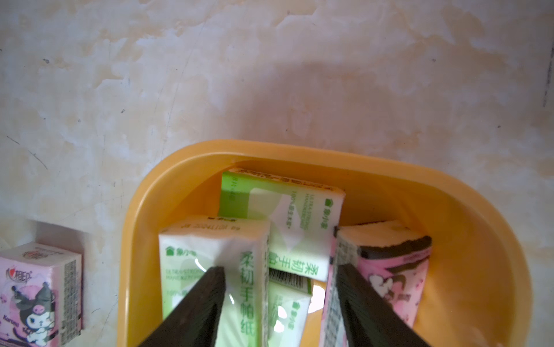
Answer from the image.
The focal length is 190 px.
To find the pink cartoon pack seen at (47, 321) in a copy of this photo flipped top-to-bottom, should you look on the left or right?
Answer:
left
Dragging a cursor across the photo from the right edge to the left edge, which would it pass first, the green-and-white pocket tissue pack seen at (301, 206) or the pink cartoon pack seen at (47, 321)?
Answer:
the green-and-white pocket tissue pack
